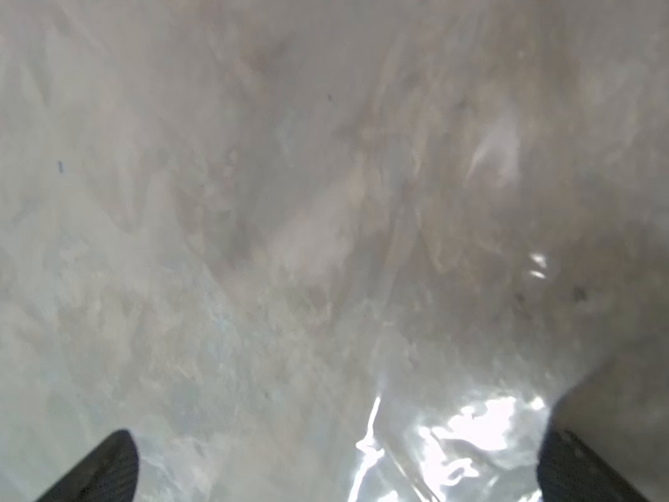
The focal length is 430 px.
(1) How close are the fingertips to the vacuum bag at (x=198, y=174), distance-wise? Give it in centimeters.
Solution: around 7.9 cm
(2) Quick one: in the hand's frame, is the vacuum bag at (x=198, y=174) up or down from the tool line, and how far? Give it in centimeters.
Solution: 4.5 cm up
